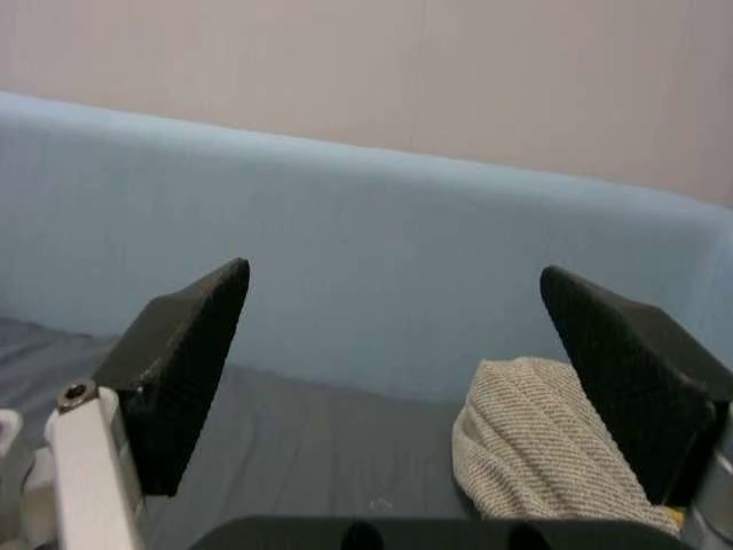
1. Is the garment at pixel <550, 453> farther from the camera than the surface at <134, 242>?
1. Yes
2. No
2
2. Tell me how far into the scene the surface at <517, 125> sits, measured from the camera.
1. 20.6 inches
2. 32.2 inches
2
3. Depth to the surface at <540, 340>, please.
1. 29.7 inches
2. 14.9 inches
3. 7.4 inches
1
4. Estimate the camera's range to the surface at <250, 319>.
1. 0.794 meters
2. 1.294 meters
1
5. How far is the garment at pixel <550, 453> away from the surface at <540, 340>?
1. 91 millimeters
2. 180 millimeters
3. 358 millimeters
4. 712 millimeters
3
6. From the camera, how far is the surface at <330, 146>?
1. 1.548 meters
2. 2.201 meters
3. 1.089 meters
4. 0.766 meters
4
